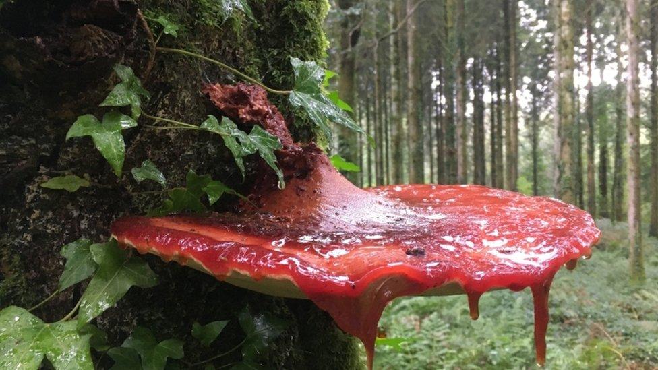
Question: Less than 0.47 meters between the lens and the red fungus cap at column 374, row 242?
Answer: Yes.

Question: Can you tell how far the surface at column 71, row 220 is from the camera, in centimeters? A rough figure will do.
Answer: 34 centimeters.

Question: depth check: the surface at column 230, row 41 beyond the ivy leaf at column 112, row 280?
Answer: Yes.

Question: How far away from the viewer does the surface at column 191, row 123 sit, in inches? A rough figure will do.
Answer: 15 inches.

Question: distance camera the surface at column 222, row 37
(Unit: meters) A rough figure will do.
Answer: 0.41 meters.

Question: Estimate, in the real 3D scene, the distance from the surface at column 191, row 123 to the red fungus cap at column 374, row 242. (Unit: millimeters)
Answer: 161 millimeters.

